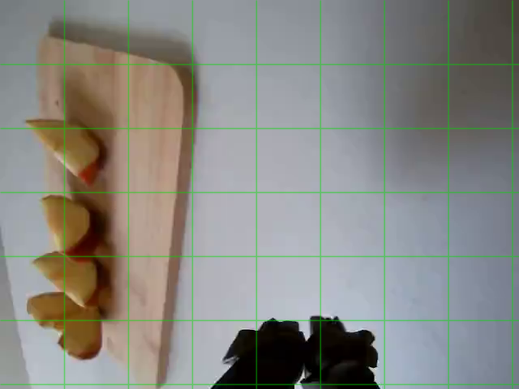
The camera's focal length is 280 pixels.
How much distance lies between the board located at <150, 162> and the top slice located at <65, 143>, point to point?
6.1 centimeters.
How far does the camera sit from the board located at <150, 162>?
16.7 centimeters.
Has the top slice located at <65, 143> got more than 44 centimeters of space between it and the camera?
No.
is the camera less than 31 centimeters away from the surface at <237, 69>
Yes.
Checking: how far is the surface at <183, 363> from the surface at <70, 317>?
10.3 centimeters.
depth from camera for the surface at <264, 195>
13.9 centimeters.
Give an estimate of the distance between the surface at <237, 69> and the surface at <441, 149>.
8.9 centimeters.
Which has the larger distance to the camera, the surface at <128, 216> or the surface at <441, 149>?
The surface at <128, 216>.
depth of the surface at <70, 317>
23.4 centimeters.
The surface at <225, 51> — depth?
13.1 centimeters.
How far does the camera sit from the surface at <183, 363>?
21.6 centimeters.
